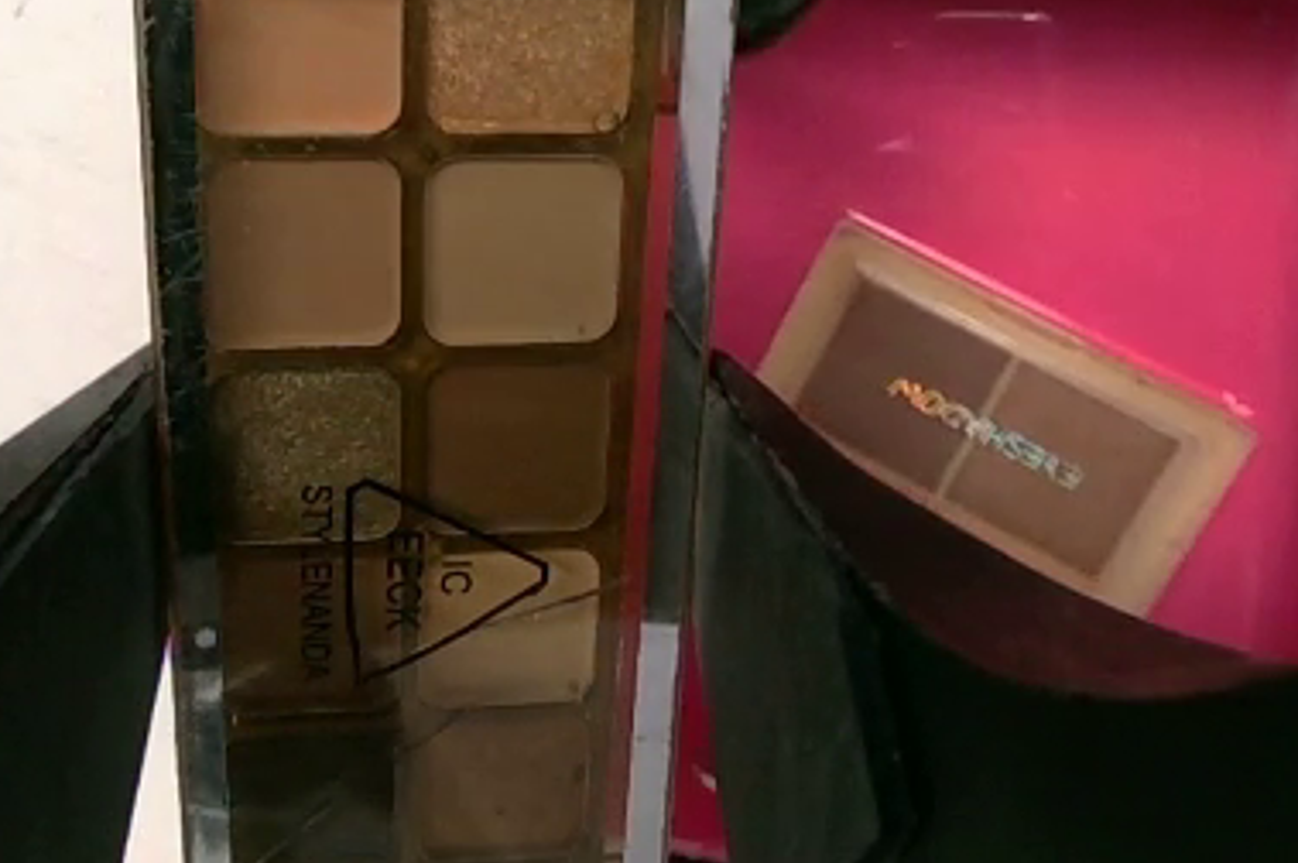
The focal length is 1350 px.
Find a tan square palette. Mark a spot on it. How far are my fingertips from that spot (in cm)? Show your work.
Where the fingertips would meet: pixel (440, 382), depth ≈ 14.9 cm
Tan square palette: pixel (1049, 443), depth ≈ 20.5 cm
Ahead = object depth - fingertip depth = 20.5 - 14.9 = 5.6 cm
Right of the fingertips ≈ 9.1 cm
Down from the fingertips ≈ 1.6 cm
Straight-line distance = sqrt(ahead^2 + right^2 + down^2) = sqrt(5.6^2 + 9.1^2 + 1.6^2) = 10.8 cm
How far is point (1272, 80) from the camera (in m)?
0.194
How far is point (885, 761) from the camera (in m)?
0.074
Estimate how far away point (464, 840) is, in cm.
13.8
